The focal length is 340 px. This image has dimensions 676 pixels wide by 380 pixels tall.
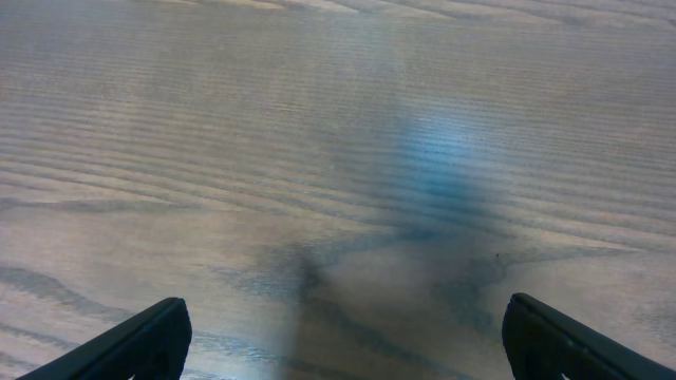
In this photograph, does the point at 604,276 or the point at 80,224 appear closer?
the point at 604,276

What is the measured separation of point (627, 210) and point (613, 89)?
0.300 feet

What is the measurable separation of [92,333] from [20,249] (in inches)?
2.92

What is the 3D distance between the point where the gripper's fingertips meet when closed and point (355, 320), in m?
0.088

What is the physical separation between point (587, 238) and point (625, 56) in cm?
15.0

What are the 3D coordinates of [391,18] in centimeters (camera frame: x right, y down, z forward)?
(4.0, -13.6, 27.0)

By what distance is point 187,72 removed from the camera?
0.256m

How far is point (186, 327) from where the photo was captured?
0.312 feet

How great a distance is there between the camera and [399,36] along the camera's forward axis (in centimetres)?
26.1

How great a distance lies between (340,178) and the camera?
0.694ft

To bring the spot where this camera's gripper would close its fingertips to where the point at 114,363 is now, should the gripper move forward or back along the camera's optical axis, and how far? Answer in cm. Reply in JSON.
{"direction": "back", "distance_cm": 3.0}

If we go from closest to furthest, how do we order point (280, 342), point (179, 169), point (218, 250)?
1. point (280, 342)
2. point (218, 250)
3. point (179, 169)

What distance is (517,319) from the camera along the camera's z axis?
0.290ft

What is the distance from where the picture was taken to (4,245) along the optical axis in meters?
0.203

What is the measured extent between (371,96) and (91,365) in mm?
213

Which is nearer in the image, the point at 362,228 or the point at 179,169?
the point at 362,228

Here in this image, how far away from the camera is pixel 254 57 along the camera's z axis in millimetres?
259

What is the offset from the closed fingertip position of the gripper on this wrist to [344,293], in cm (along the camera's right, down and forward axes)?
(0.3, 2.1, 8.7)

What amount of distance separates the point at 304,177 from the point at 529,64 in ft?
0.591

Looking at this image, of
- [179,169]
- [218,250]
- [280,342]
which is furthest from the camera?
[179,169]

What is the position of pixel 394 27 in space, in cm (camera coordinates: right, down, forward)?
(4.2, -12.7, 26.5)

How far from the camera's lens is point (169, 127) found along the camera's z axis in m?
0.235

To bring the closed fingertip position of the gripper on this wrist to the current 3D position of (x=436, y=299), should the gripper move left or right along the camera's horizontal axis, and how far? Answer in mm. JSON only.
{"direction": "right", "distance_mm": 51}

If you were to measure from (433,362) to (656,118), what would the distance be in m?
0.212

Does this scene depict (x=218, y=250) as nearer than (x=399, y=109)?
Yes

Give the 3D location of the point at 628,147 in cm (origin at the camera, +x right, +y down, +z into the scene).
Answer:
(18.0, -2.7, 21.2)

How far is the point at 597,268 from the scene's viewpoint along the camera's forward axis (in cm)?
18.2
